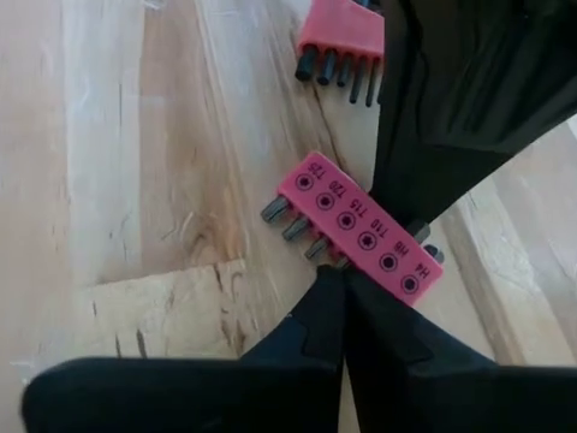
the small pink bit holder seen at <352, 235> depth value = 96 millimeters.
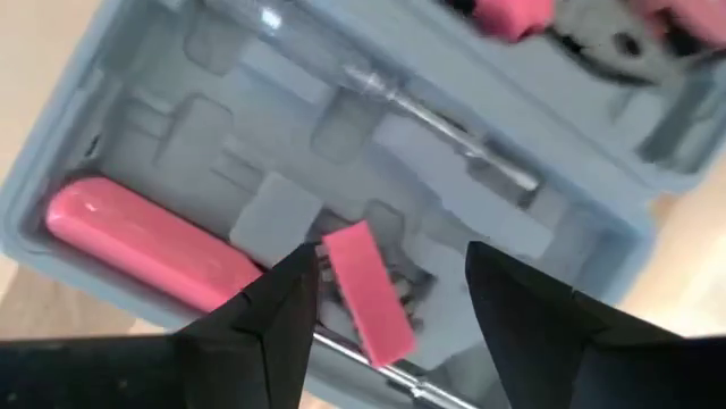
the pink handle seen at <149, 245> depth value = 129 millimeters.
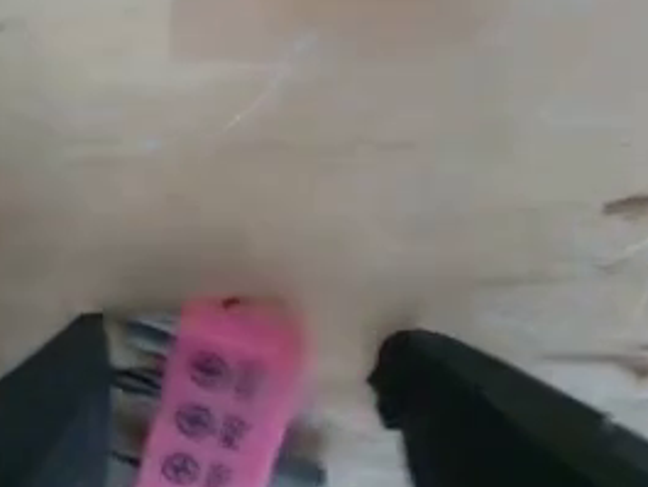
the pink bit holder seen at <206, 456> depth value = 112 millimeters.
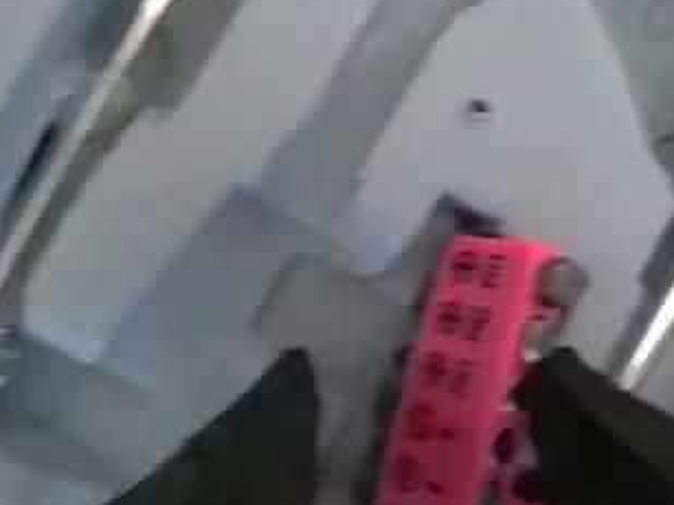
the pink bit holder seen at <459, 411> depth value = 104 millimeters.
